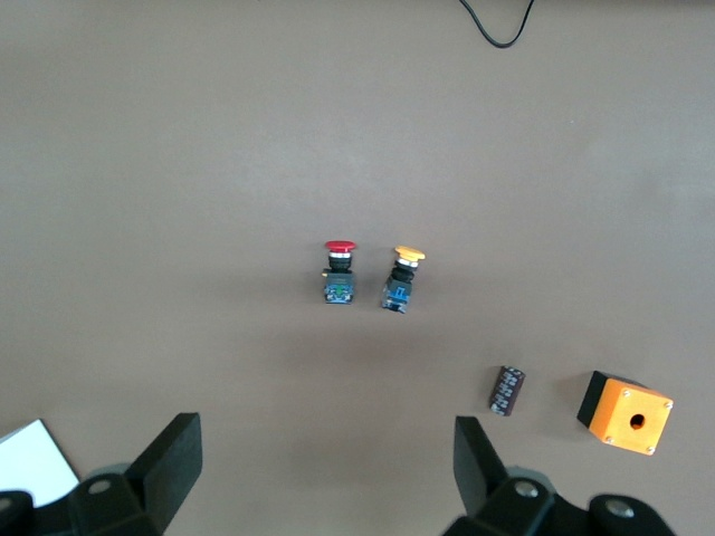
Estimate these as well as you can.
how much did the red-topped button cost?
can't tell from the photo
Estimate depth: pixel (156, 429). Roughly is fine.
23 inches
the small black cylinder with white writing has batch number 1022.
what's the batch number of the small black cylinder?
it's 1022
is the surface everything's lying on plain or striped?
plain
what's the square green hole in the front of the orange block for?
the hole is round and dark, not square and green
Where along the depth axis is the red-capped button @ (339, 274), counting from the camera? Roughly is fine.
21 inches
